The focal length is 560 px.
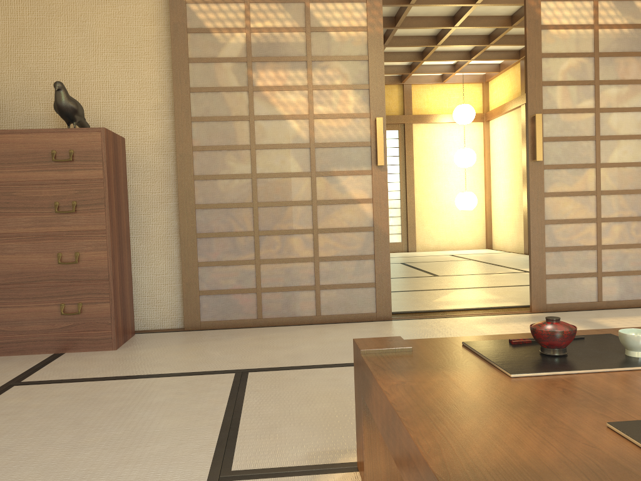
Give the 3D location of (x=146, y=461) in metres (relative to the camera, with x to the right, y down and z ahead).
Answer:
(-0.49, 0.63, 1.58)

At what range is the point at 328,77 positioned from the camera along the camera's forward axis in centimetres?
350

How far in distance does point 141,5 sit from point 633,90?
3.23 meters

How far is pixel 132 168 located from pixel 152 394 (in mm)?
1786

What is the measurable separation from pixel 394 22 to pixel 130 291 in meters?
4.86

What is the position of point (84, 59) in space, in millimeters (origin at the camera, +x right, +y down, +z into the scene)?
(-1475, -1130, 3473)

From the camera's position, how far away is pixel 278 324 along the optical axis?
3528 mm

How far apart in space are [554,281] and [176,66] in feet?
9.14

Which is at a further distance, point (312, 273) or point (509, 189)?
point (509, 189)

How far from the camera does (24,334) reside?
9.66 feet

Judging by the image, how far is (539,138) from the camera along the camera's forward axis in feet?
11.7

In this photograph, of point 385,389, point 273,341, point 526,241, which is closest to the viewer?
point 385,389

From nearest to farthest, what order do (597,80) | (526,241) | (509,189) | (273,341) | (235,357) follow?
(235,357)
(273,341)
(597,80)
(526,241)
(509,189)

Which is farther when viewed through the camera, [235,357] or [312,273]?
[312,273]

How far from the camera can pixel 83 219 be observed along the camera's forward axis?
9.66 feet

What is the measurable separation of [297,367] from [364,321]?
1090 millimetres

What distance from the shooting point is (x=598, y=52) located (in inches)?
143

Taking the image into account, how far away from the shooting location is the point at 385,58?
809cm

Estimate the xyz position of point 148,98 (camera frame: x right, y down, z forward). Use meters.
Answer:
(-1.09, -0.90, 3.51)

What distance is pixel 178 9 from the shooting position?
3.40m

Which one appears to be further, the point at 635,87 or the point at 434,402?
the point at 635,87

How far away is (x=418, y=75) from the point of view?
9525 millimetres

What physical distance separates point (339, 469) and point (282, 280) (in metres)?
2.09
